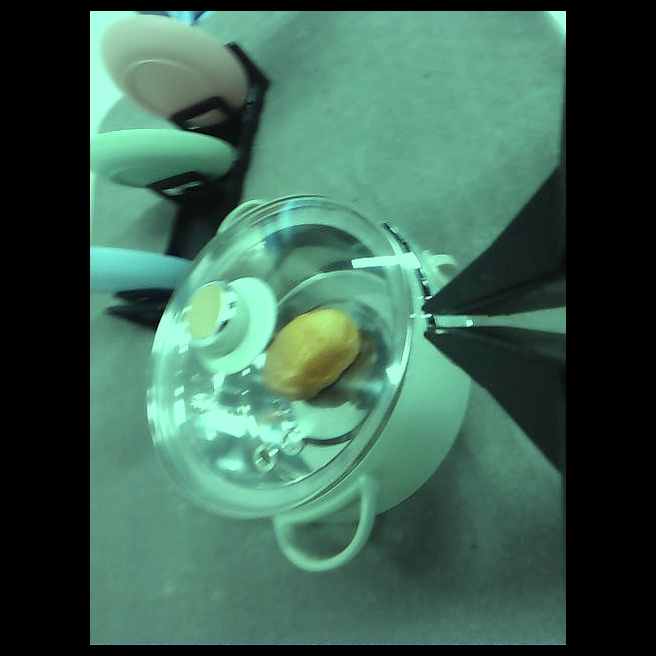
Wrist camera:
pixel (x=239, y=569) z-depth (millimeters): 449
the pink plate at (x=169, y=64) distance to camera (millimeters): 563
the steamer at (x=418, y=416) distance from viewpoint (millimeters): 289
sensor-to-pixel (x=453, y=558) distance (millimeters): 348
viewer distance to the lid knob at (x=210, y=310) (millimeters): 293
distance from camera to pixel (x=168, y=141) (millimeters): 516
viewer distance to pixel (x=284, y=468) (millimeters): 359
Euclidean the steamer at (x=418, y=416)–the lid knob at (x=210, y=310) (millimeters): 151
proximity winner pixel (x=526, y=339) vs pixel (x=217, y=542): pixel (x=526, y=339)
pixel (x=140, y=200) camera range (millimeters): 806
